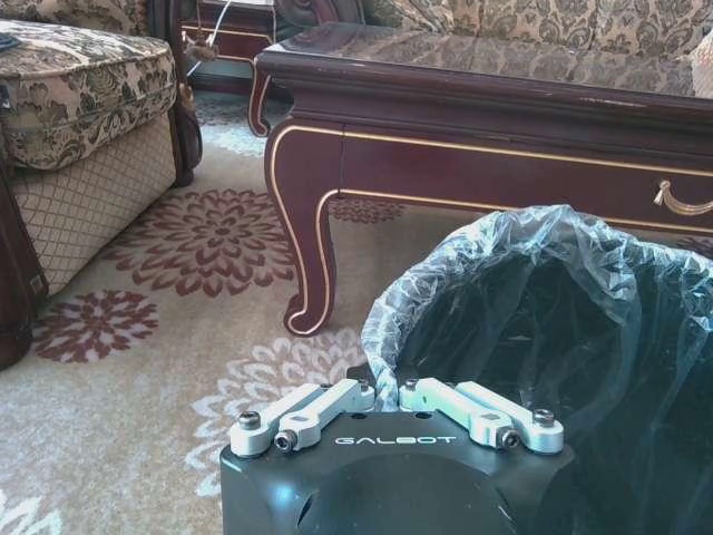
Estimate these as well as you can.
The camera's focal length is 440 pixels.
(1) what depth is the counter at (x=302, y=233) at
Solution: 75.4 cm
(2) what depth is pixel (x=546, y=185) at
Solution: 68.3 cm
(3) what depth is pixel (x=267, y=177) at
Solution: 70.0 cm
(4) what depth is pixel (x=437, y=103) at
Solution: 61.5 cm
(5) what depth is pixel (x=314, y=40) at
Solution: 75.9 cm
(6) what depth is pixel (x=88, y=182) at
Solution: 88.6 cm
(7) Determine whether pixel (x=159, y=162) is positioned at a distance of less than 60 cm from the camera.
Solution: no
